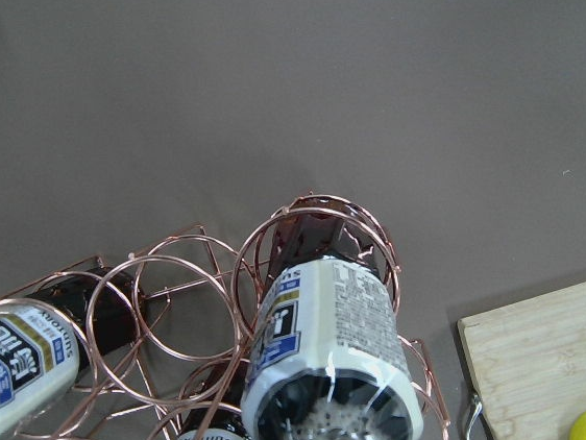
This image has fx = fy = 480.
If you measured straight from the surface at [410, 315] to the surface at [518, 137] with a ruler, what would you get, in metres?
0.16 metres.
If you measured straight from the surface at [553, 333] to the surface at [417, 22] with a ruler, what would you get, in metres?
0.26 metres.
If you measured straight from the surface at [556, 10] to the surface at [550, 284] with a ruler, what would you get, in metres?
0.21 metres.
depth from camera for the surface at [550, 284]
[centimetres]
39 centimetres.
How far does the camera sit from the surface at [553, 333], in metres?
0.38 metres.
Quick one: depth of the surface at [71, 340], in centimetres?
28 centimetres.
